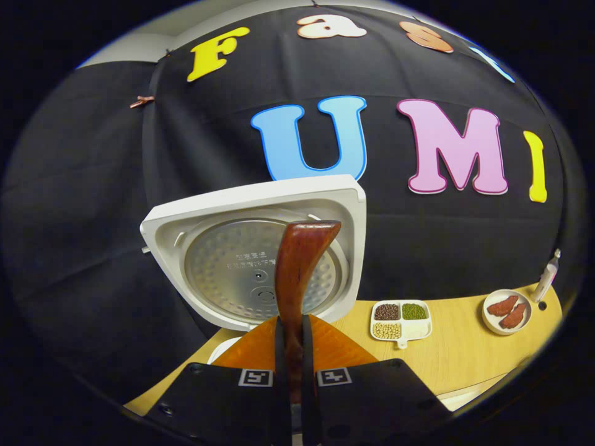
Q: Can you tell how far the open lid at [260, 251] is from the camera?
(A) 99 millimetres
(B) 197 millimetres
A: (B) 197 millimetres
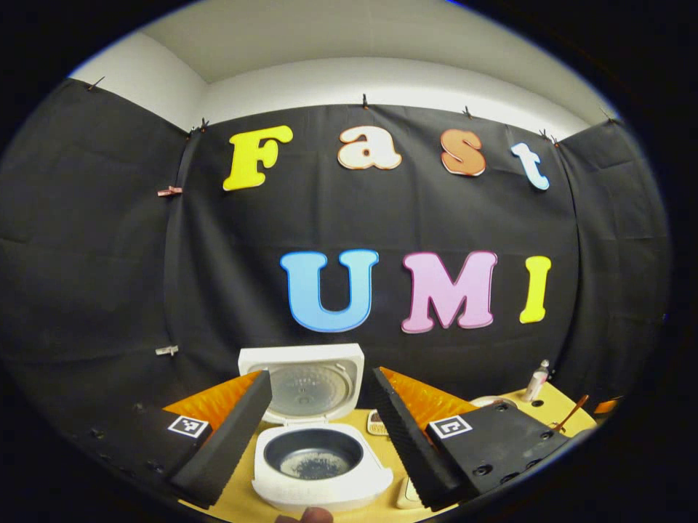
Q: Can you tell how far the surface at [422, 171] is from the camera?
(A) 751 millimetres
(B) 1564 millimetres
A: (A) 751 millimetres
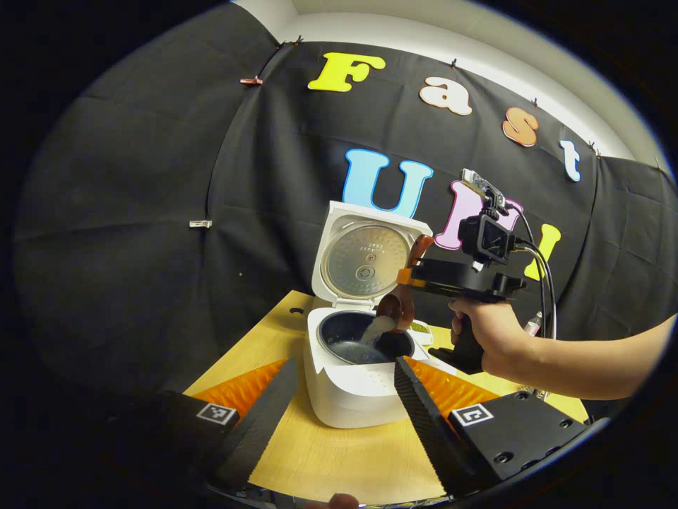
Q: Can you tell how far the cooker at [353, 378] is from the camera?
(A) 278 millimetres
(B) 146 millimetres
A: (A) 278 millimetres
